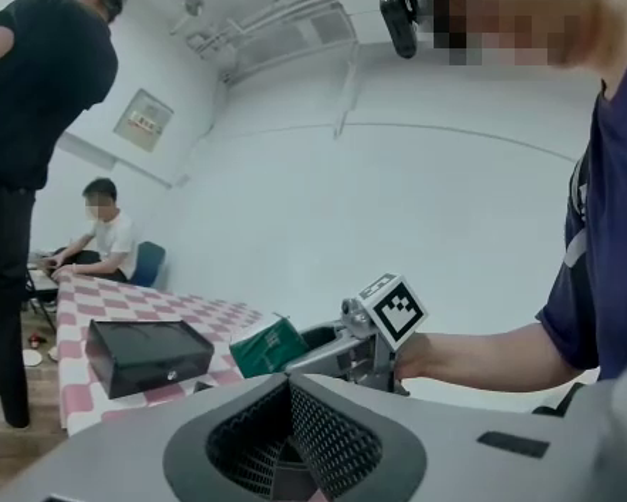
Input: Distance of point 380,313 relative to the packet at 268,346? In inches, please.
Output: roughly 5.2 inches
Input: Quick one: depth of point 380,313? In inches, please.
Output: I'd estimate 9.2 inches.
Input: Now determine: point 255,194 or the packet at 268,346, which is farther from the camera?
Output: It's point 255,194.
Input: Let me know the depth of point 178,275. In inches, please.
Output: It's about 67.9 inches away.
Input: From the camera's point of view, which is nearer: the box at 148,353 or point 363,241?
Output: Closer: the box at 148,353
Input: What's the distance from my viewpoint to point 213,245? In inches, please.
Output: 63.1 inches.
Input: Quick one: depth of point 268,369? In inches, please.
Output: About 8.4 inches.
